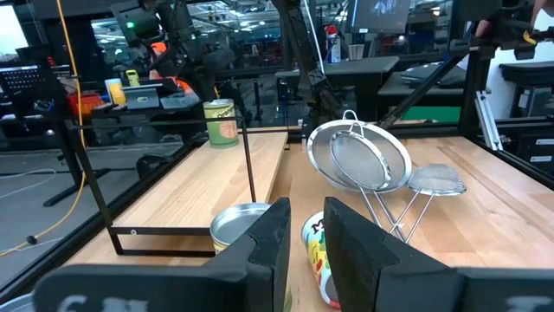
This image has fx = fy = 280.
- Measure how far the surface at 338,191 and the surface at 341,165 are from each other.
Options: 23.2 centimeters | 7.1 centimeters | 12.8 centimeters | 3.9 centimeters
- 7.1 centimeters
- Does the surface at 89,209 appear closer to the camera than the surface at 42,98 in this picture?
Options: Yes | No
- No
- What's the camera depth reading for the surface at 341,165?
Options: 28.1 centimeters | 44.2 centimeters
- 44.2 centimeters
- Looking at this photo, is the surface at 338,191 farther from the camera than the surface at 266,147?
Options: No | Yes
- No
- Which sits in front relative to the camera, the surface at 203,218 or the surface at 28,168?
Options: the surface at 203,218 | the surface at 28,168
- the surface at 203,218
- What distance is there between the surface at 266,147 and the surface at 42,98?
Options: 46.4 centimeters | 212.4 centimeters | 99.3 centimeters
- 212.4 centimeters
